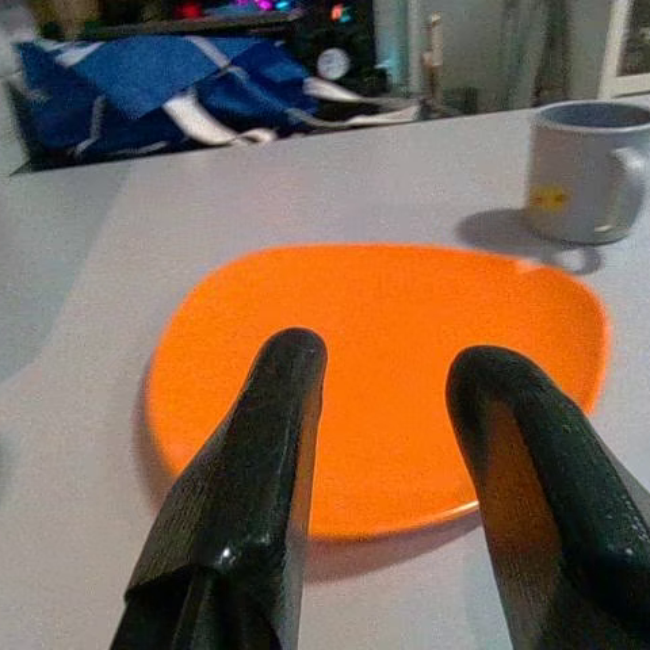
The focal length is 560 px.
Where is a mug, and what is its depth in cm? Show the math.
Position in the image: (591, 145)
Opposite edges: (530, 166), (645, 176)
Apparent size = √((645 − 530)² + (176 − 166)²) = 115 px
Physical size ≈ 7.0 cm
Distance = focal length × physical size / apparent size = 560 × 7.0 / 115 = 34.1 cm
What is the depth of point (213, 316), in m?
0.313
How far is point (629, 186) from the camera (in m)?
0.342
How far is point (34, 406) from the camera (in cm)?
27.1
